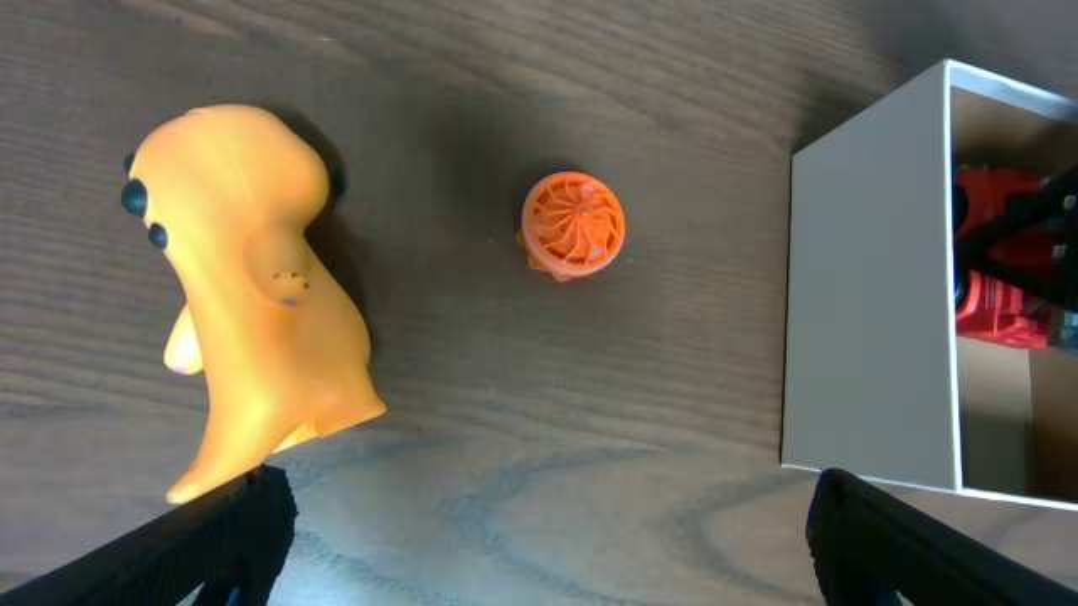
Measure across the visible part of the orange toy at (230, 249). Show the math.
Real size ≈ 12.8 cm
Opposite edges: (200, 110), (275, 450)
Apparent size = √((275 − 200)² + (450 − 110)²) = 348 px
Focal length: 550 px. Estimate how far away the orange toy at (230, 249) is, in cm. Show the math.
Depth = focal length × real size ÷ apparent size = 550 × 12.8 ÷ 348 = 20.2 cm
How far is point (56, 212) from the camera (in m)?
0.23
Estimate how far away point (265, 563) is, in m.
0.09
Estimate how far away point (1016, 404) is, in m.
0.34
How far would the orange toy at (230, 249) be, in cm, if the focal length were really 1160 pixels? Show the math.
Depth = focal length × real size ÷ apparent size = 1160 × 12.8 ÷ 348 = 42.7 cm
